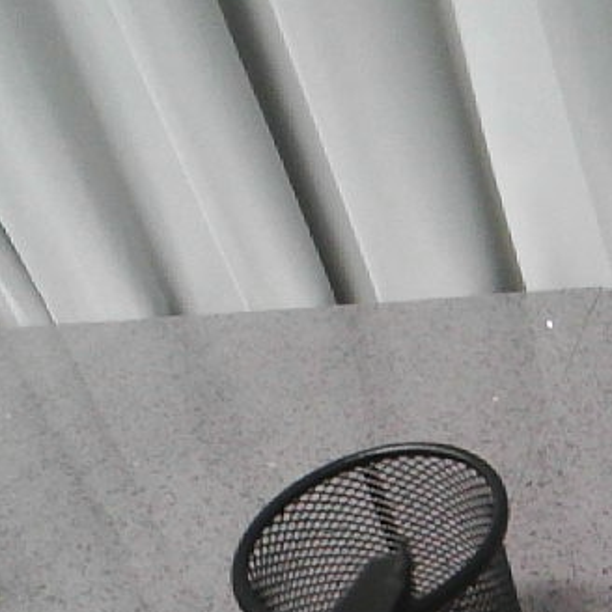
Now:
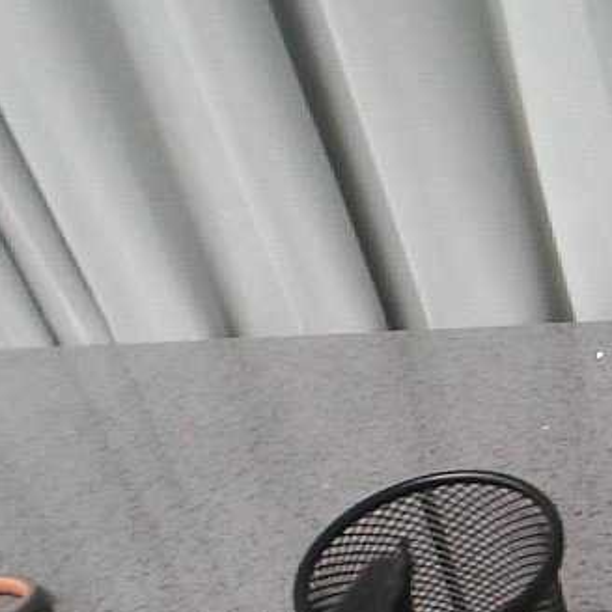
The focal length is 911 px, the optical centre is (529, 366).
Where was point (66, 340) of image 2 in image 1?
[2, 322]
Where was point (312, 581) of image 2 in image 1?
[252, 560]
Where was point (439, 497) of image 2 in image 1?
[383, 471]
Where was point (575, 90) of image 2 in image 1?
[517, 55]
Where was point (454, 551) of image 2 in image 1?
[399, 525]
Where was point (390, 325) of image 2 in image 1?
[338, 299]
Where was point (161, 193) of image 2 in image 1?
[94, 168]
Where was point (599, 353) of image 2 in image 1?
[549, 322]
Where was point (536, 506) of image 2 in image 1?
[481, 477]
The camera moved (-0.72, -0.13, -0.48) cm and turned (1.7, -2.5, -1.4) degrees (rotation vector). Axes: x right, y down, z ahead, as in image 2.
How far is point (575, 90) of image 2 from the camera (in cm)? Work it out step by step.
Match in image 1: (517, 55)
Lens distortion: small
Without the rotation = (517, 55) rotated by (-1.7, 2.5, 1.4) degrees = (564, 85)
Shift in x = 564 - 575 = -11 px
Pixels from centre = 564 - 529 = 35 px
Depth = (focal length × move right - pixels from centre × move ahead) / shift = (911 × (-0.72) - 35 × (-0.48)) / (-11) = (-655.92 - (-16.8)) / (-11) = -639.12 / (-11) = 58.1 cm
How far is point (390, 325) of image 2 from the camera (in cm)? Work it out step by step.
Match in image 1: (338, 299)
Lens distortion: small
Without the rotation = (338, 299) rotated by (-1.7, 2.5, 1.4) degrees = (381, 322)
Shift in x = 381 - 390 = -9 px, too small to triangulate
Depth by eye ≈ 73.8 cm
